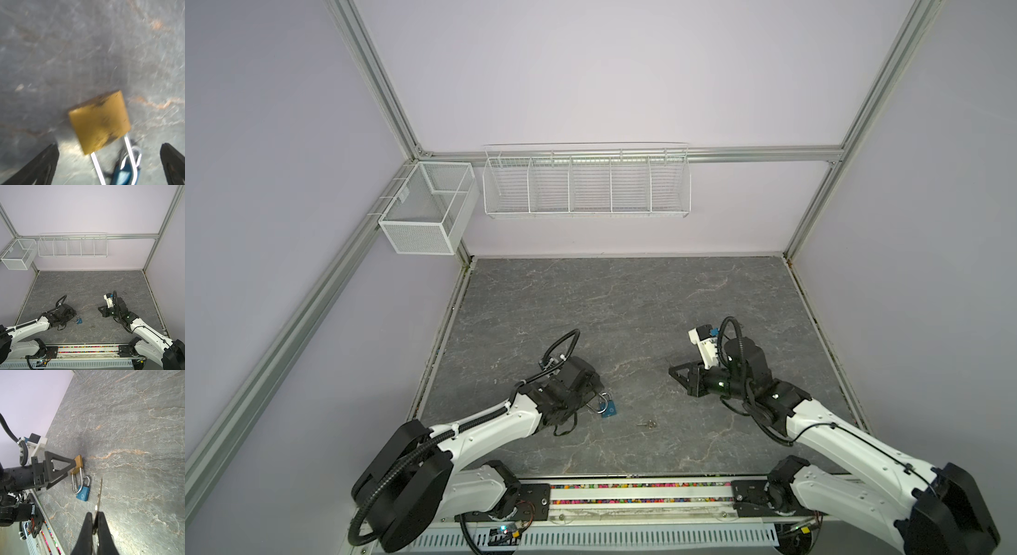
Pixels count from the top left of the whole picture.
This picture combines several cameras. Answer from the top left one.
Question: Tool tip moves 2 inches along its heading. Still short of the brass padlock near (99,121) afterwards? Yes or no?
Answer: No.

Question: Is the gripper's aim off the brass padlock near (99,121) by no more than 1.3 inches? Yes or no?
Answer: Yes.

